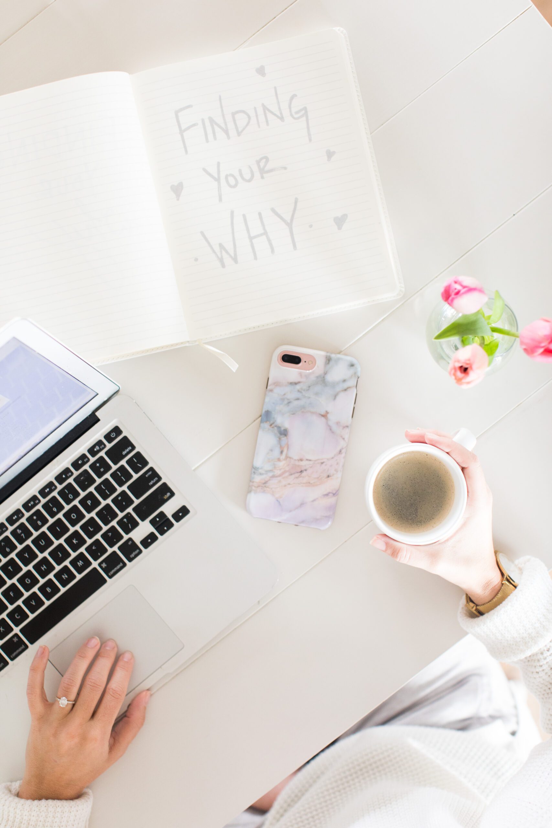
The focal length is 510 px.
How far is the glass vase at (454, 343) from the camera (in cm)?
55.7
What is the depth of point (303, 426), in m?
0.596
